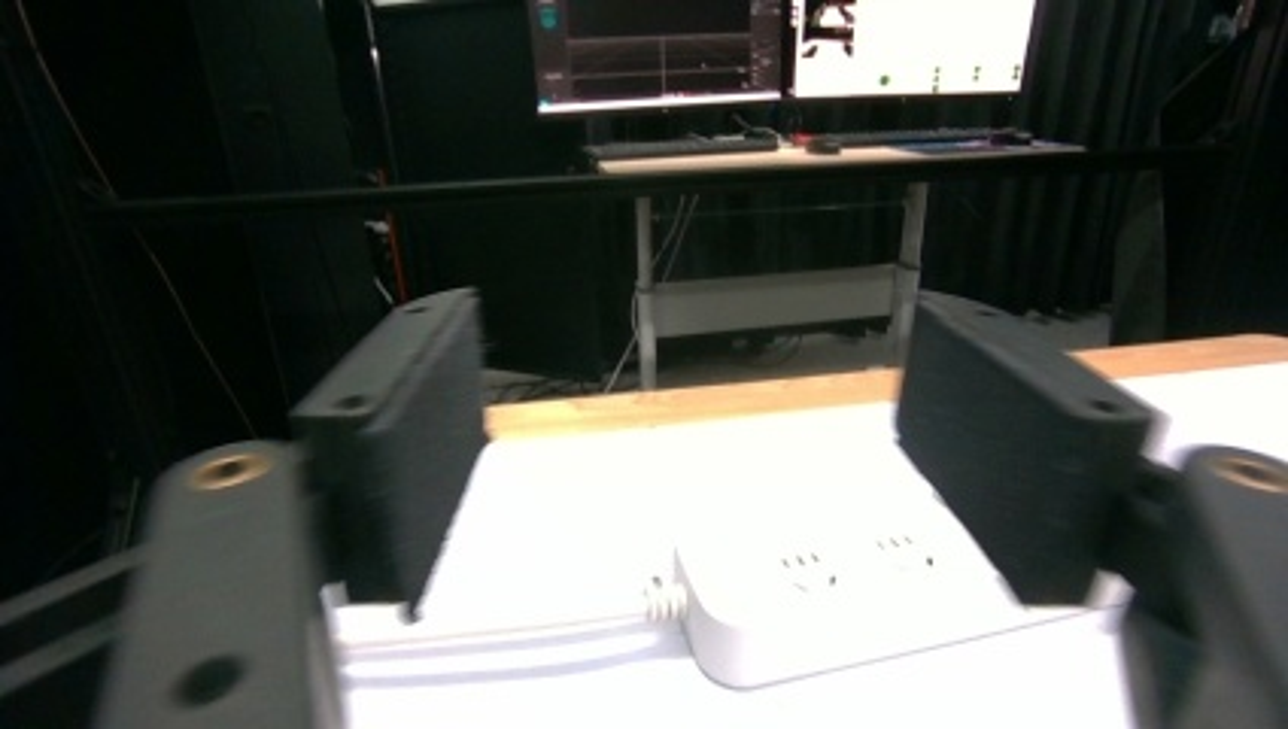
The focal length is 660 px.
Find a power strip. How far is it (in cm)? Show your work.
Location: (815, 599)
Endpoints: (863, 527), (891, 654)
Apparent size = √((891 - 863)² + (654 - 527)²) = 130 px
Actual size ≈ 4.9 cm
Depth = focal length · actual size / apparent size = 660 · 4.9 / 130 = 24.9 cm
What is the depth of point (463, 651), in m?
0.262
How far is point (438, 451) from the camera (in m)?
0.089
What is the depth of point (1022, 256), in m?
2.363
